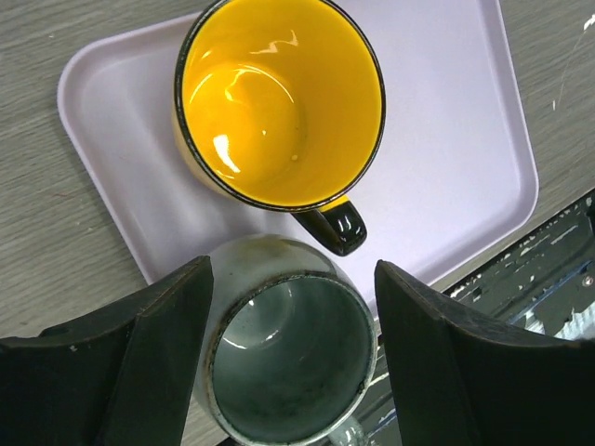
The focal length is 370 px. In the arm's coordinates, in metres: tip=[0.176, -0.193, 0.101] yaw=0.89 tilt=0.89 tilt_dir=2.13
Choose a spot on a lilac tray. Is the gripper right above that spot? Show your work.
Lilac tray: pixel (446, 139)
Going straight down, the gripper lands at: (289, 264)
Gap right in the picture ≈ 0.161 m
Gap up in the picture ≈ 0.076 m
Picture right, in the arm's axes = (cos(yaw), sin(yaw)) = (cos(0.89), sin(0.89)) = (0.629, 0.777)
Picture up, in the arm's axes = (-sin(yaw), cos(yaw)) = (-0.777, 0.629)
Move = gap right × picture right + gap up × picture up = 0.161 × (0.629, 0.777) + 0.076 × (-0.777, 0.629) = (0.042, 0.173) m
Goal = tip + move = (0.176, -0.193) + (0.042, 0.173) = (0.218, -0.020) m
Length of the move = √(0.042² + 0.173²) = 0.178 m
Lined up (within 0.02 m)? 0.178 ≥ 0.02, so no
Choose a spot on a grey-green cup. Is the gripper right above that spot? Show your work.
Grey-green cup: pixel (290, 367)
Going straight down, the gripper lands at: (289, 264)
Gap right in the picture ≈ 0.022 m
Gap up in the picture ≈ -0.070 m
Picture right, in the arm's axes = (cos(yaw), sin(yaw)) = (cos(0.89), sin(0.89)) = (0.629, 0.777)
Picture up, in the arm's axes = (-sin(yaw), cos(yaw)) = (-0.777, 0.629)
Move = gap right × picture right + gap up × picture up = 0.022 × (0.629, 0.777) + (-0.070) × (-0.777, 0.629) = (0.068, -0.027) m
Goal = tip + move = (0.176, -0.193) + (0.068, -0.027) = (0.244, -0.220) m
Length of the move = √(0.068² + (-0.027)²) = 0.073 m
Lined up (within 0.02 m)? 0.073 ≥ 0.02, so no
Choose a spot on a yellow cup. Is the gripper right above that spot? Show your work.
Yellow cup: pixel (279, 98)
Going straight down, the gripper lands at: (289, 264)
Gap right in the picture ≈ 0.019 m (measured in the arm's xy plane; from this camera angle, the point appears left of the landing spot)
Gap up in the picture ≈ 0.089 m
Picture right, in the arm's axes = (cos(yaw), sin(yaw)) = (cos(0.89), sin(0.89)) = (0.629, 0.777)
Picture up, in the arm's axes = (-sin(yaw), cos(yaw)) = (-0.777, 0.629)
Move = gap right × picture right + gap up × picture up = 0.019 × (0.629, 0.777) + 0.089 × (-0.777, 0.629) = (-0.057, 0.071) m
Goal = tip + move = (0.176, -0.193) + (-0.057, 0.071) = (0.119, -0.122) m
Length of the move = √((-0.057)² + 0.071²) = 0.091 m
Lined up (within 0.02 m)? 0.091 ≥ 0.02, so no
